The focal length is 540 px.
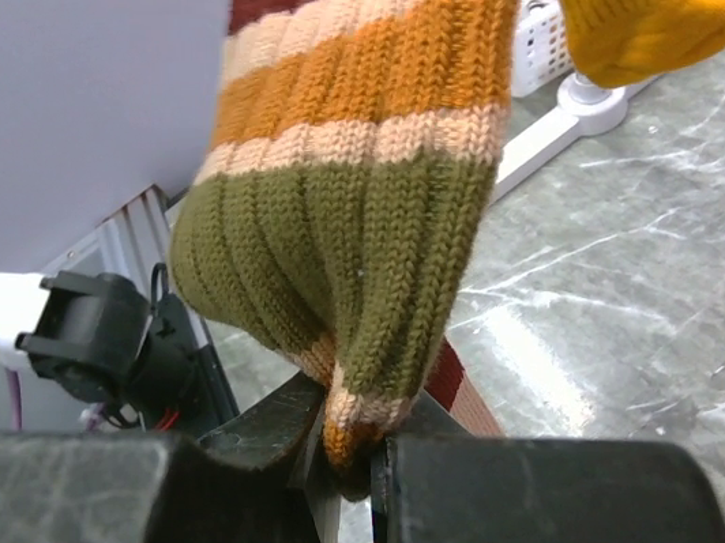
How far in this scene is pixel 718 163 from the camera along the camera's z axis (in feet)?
1.335

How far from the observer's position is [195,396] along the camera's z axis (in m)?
0.484

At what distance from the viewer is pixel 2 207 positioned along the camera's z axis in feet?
2.064

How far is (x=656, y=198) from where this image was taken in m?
0.413

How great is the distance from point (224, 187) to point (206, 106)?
2.014ft

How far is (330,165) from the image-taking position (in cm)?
8.0

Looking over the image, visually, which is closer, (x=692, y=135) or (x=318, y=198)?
(x=318, y=198)

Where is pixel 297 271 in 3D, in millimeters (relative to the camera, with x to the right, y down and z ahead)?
(-11, 0, 89)

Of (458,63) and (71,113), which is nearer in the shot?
(458,63)

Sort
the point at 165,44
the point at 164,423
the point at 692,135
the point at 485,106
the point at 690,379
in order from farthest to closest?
the point at 165,44 > the point at 164,423 > the point at 692,135 > the point at 690,379 > the point at 485,106

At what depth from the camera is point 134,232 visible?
2.167ft

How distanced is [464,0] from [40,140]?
2.136 feet

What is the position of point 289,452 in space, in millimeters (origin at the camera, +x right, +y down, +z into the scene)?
(-9, 23, 68)

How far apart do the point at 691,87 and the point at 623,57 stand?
33.9 cm

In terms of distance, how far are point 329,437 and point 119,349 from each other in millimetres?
361

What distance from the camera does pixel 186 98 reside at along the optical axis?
2.099 ft

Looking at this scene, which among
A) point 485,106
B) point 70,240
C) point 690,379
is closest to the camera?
point 485,106

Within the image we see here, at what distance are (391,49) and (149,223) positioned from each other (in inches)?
25.01

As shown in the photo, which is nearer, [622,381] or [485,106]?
[485,106]

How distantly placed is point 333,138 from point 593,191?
41.0 centimetres

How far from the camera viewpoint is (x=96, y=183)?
26.02 inches

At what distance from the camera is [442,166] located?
0.074 meters

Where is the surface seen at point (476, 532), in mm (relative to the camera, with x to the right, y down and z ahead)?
(6, 15, 30)
